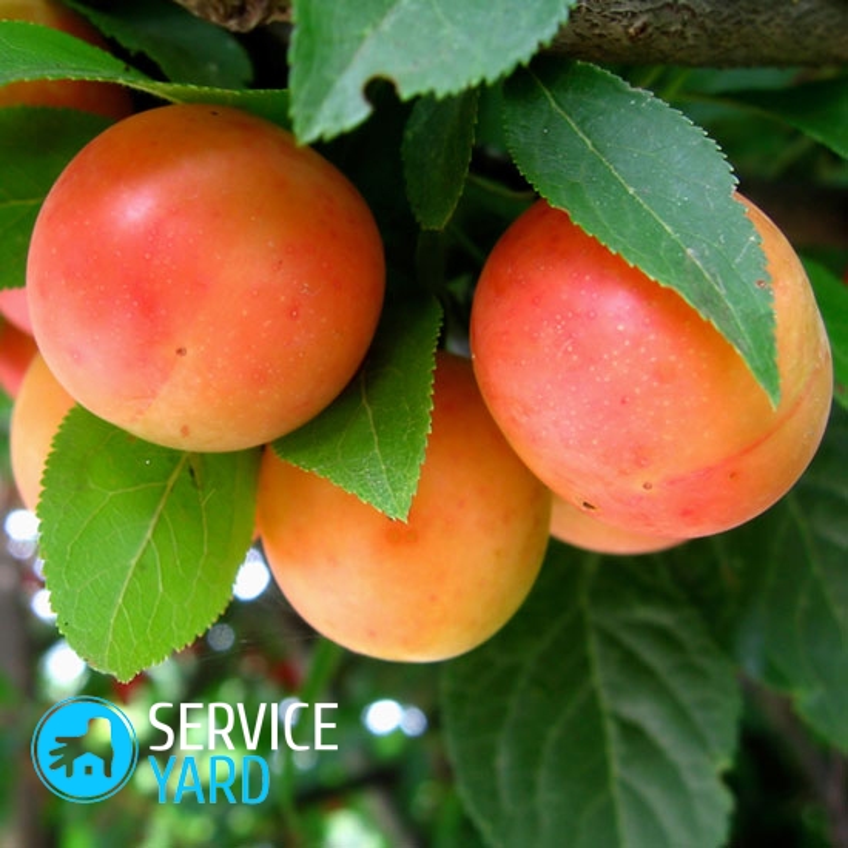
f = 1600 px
Please work out how wide the red blushed apricot at (642,383) is.
Answer: 1.6 inches
What's the 3D distance the red blushed apricot at (642,383) to the green leaf at (646,193)?
Answer: 0.8 inches
